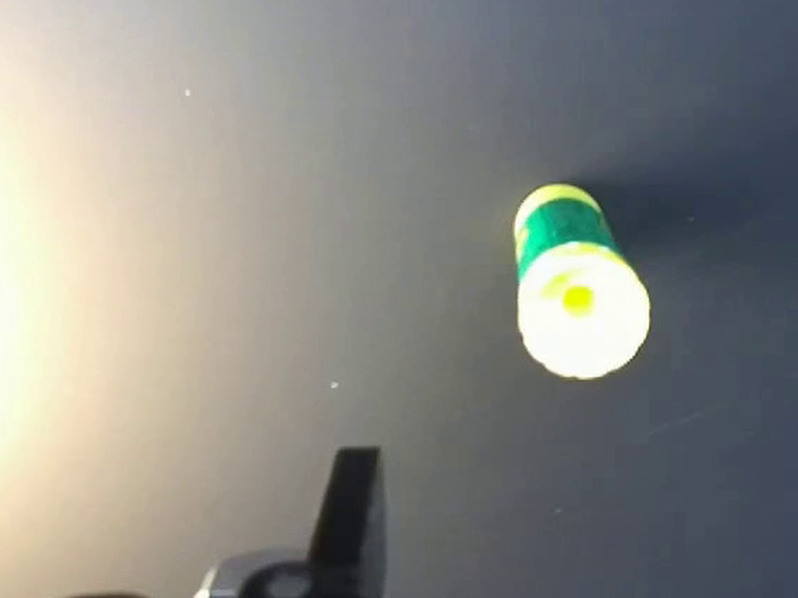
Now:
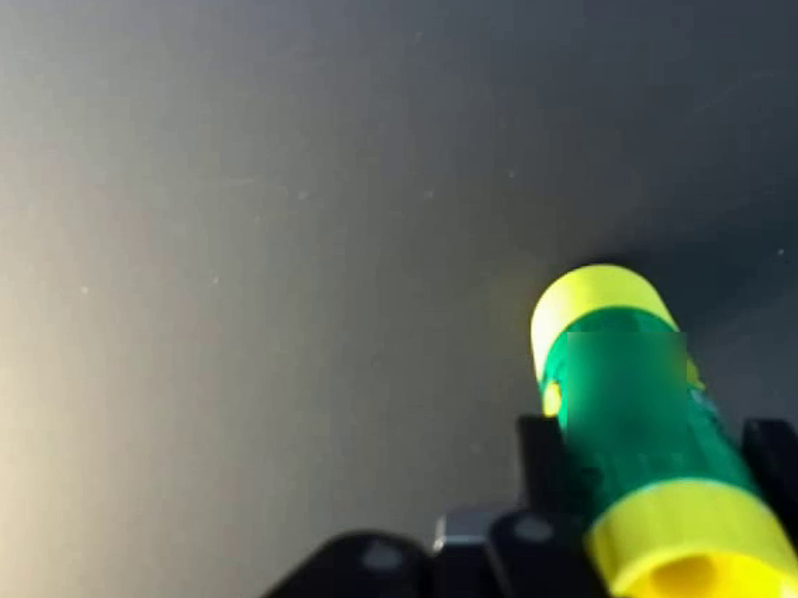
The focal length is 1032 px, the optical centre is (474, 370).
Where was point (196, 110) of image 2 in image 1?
[343, 34]
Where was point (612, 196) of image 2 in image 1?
[592, 150]
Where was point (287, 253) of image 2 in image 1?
[376, 140]
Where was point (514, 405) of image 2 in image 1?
[499, 280]
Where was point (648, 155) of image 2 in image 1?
[619, 128]
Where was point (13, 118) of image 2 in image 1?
[230, 13]
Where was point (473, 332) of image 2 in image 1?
[483, 222]
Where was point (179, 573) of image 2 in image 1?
[246, 349]
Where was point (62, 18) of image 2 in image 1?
out of view
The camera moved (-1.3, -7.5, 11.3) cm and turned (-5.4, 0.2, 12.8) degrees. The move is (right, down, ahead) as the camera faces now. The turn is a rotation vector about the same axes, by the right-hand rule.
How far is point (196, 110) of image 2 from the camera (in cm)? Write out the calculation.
Match in image 1: (343, 34)
Lens distortion: small
With the camera's turn undone = (343, 34) rotated by (5.4, -0.2, -12.8) degrees = (250, -37)
Parallax in y = -37 - 110 = -147 px
Pixels from centre = -37 - 370 = -407 px
Depth = (focal length · move down - pixels from centre · move ahead) / parallax = (1032 · (-7.5) - (-407) · 11.3) / (-147) = (-7740 - (-4599.1)) / (-147) = -3140.9 / (-147) = 21.4 cm
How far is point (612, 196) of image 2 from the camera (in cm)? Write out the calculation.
Match in image 1: (592, 150)
Lens distortion: small
With the camera's turn undone = (592, 150) rotated by (5.4, -0.2, -12.8) degrees = (527, 26)
Parallax in y = 26 - 196 = -170 px
Pixels from centre = 26 - 370 = -344 px
Depth = (focal length · move down - pixels from centre · move ahead) / parallax = (1032 · (-7.5) - (-344) · 11.3) / (-170) = (-7740 - (-3887.2)) / (-170) = -3852.8 / (-170) = 22.7 cm
